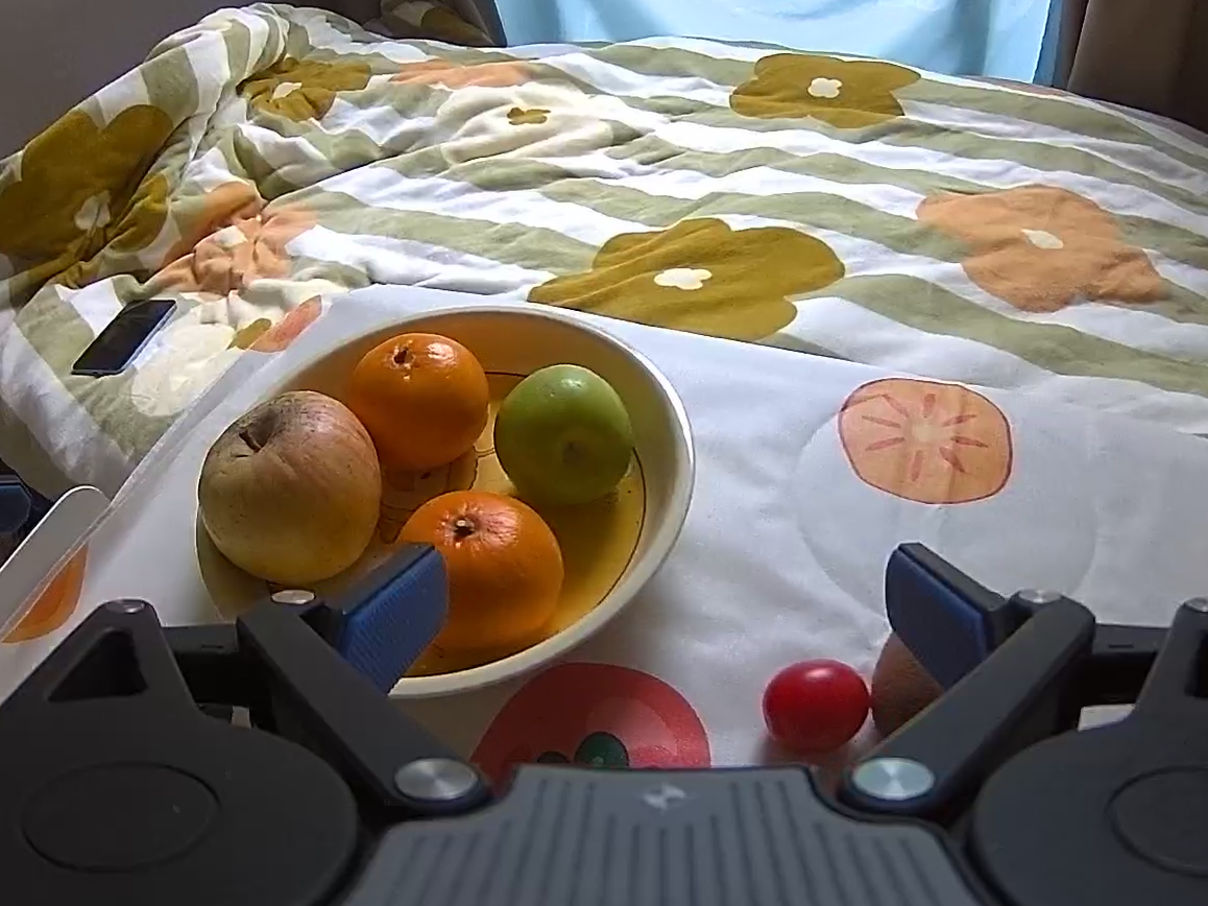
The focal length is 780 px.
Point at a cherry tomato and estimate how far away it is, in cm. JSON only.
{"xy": [816, 704], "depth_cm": 21.9}
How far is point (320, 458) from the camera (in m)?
0.25
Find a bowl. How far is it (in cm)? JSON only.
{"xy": [667, 458], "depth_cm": 29.2}
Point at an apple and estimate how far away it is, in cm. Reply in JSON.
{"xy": [291, 483], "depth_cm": 23.9}
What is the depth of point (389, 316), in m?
0.42
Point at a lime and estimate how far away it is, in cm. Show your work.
Position in the image: (564, 435)
Endpoints: (541, 368), (586, 504)
Size in the image = sqrt((586 - 541)^2 + (504 - 368)^2) = 143 px
True size ≈ 5.3 cm
Depth = focal length * true size / size in the image = 780 * 5.3 / 143 = 28.9 cm
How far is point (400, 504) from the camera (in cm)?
30.6
